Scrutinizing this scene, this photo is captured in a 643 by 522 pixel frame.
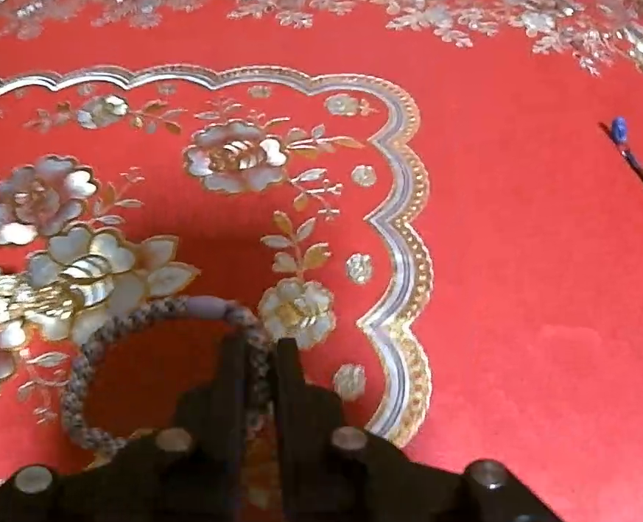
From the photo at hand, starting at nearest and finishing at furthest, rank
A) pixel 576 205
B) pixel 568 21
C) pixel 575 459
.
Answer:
1. pixel 575 459
2. pixel 576 205
3. pixel 568 21

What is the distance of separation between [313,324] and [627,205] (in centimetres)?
17.6

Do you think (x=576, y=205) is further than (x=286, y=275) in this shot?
Yes

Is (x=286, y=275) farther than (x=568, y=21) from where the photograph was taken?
No

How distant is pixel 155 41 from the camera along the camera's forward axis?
247mm

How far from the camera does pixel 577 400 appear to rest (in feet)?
0.489

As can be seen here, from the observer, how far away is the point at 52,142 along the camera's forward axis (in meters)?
0.202

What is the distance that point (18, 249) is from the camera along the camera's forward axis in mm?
169

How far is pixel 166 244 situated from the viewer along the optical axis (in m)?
0.175

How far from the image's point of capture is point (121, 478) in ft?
0.214

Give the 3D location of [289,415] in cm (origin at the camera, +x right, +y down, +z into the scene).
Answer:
(-0.6, 3.3, 9.2)

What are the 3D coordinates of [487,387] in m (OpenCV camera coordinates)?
(0.061, 0.046, 0.152)

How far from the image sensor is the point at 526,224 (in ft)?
0.615

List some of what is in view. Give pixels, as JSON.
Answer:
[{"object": "grey braided bracelet", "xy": [124, 343]}]

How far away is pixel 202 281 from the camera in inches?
6.59

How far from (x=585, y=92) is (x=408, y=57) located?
121mm

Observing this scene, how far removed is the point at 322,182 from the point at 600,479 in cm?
17.1

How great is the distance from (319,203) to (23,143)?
0.166 metres
